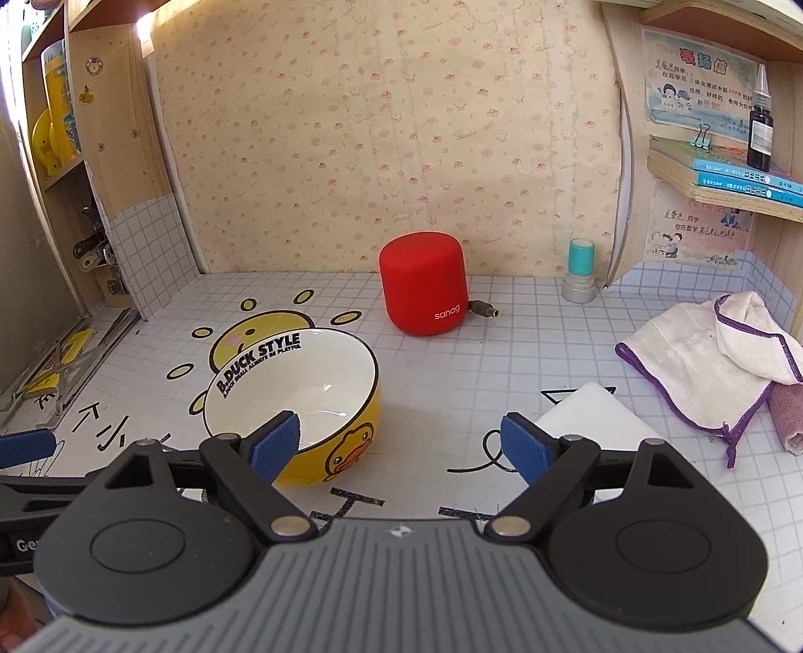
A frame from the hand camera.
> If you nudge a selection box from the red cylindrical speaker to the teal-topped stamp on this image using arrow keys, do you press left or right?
right
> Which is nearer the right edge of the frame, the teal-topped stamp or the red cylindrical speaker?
the teal-topped stamp
